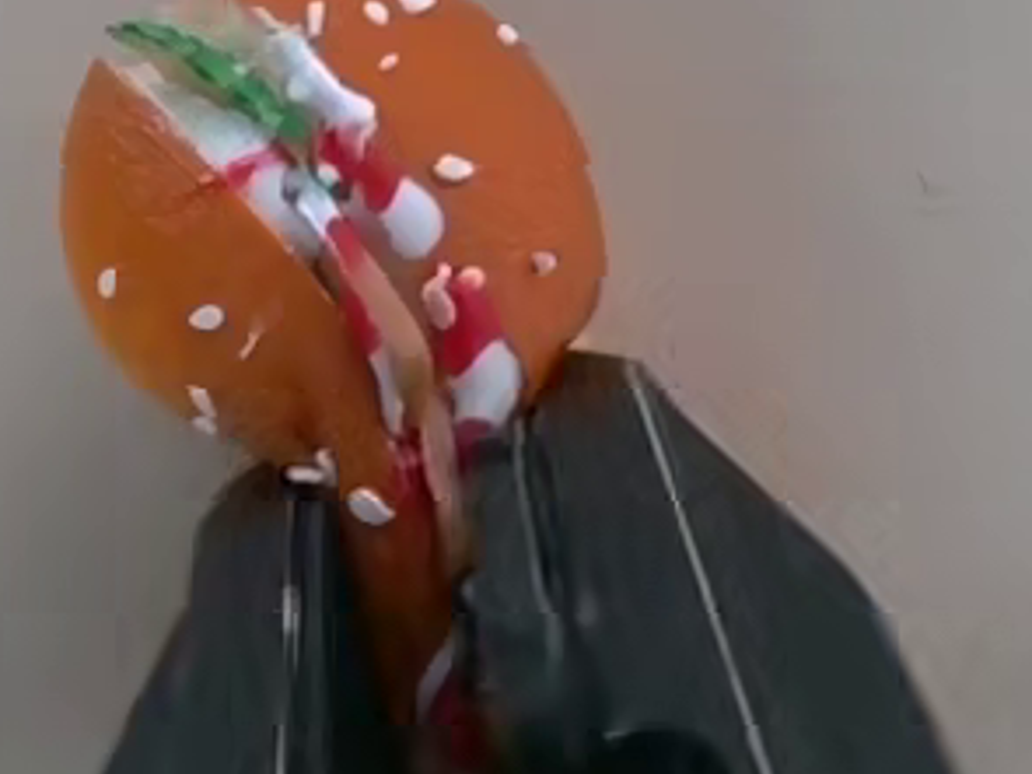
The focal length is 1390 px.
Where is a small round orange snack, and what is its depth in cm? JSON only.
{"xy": [334, 229], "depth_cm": 8.0}
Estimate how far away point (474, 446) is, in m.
0.080
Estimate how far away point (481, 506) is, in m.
0.075
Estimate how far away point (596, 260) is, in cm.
8.9
